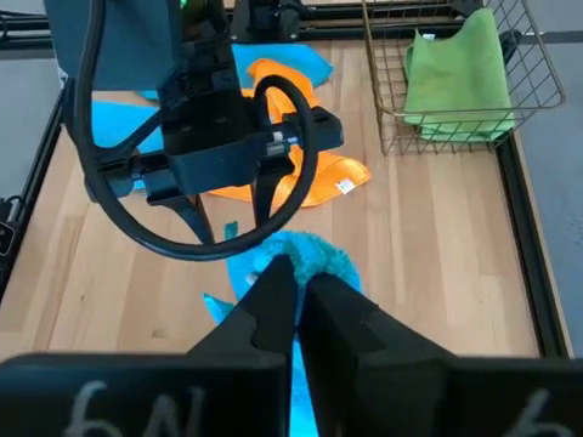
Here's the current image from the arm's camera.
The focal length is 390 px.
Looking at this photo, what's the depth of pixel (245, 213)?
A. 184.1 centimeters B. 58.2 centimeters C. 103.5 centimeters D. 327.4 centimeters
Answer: B. 58.2 centimeters
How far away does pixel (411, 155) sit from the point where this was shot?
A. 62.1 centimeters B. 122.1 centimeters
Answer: A. 62.1 centimeters
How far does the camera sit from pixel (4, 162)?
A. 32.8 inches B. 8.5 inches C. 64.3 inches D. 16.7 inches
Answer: C. 64.3 inches
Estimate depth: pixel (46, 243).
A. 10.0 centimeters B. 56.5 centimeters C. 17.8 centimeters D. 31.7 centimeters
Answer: B. 56.5 centimeters
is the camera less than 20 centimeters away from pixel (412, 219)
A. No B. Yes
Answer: A. No
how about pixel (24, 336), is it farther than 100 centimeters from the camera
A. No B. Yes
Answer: A. No
